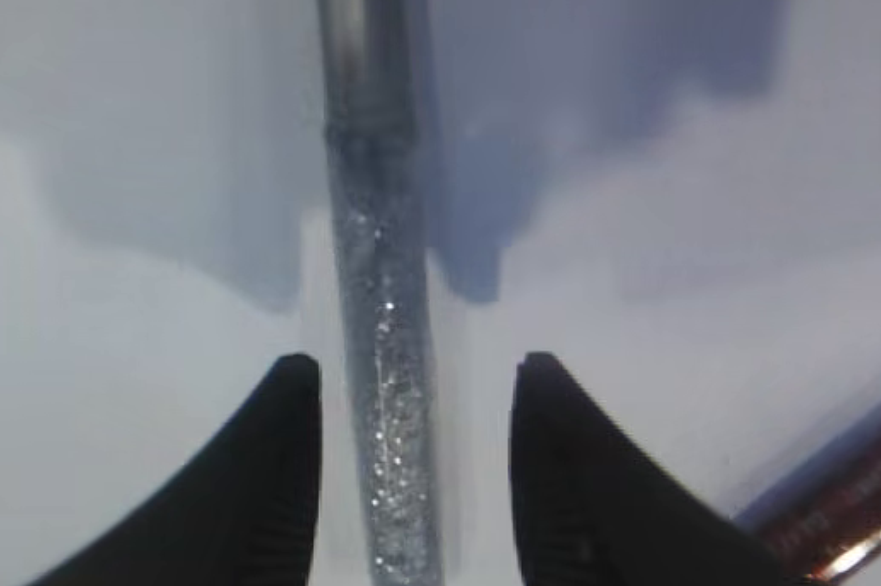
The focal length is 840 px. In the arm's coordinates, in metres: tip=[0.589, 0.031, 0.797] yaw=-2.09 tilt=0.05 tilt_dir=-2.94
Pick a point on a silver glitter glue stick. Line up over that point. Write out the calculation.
Silver glitter glue stick: at (377, 324)
Spot straight below the gripper: (413, 332)
Offset right in the picture ≈ -0.007 m
Offset up in the picture ≈ 0.002 m
Picture right, in the arm's axes = (cos(yaw), sin(yaw)) = (cos(-2.09), sin(-2.09)) = (-0.496, -0.868)
Picture up, in the arm's axes = (-sin(yaw), cos(yaw)) = (0.868, -0.496)
Move = offset right * picture right + offset up * picture up = -0.007 * (-0.496, -0.868) + 0.002 * (0.868, -0.496) = (0.005, 0.005) m
New position = tip + move = (0.589, 0.031) + (0.005, 0.005) = (0.594, 0.036) m
Distance to move = sqrt(0.005^2 + 0.005^2) = 0.007 m
Lined up to begin with (within 0.02 m)? 0.007 < 0.02, so yes
